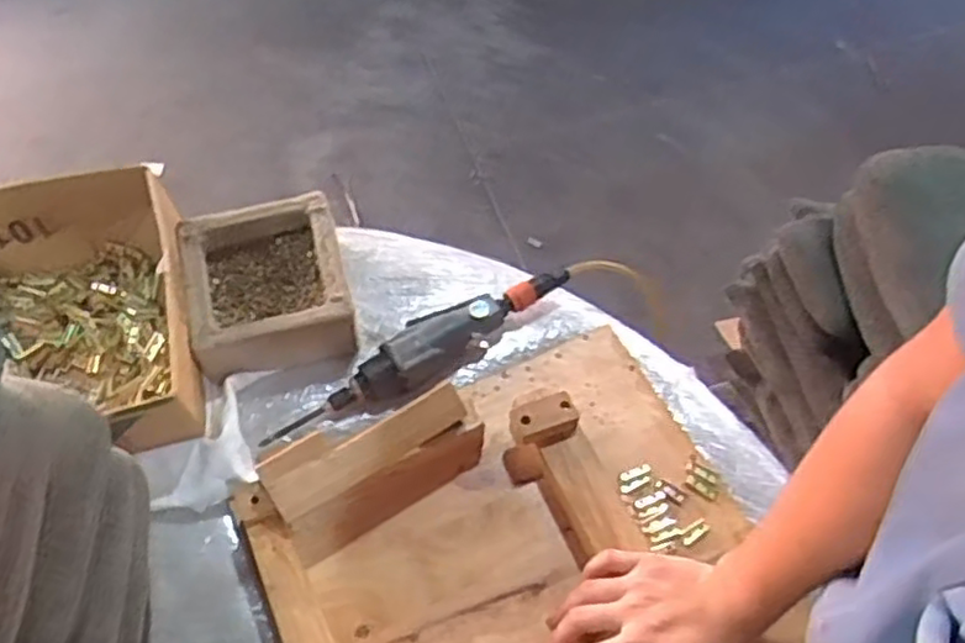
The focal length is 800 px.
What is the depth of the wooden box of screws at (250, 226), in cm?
85.2
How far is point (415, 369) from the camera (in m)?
0.809
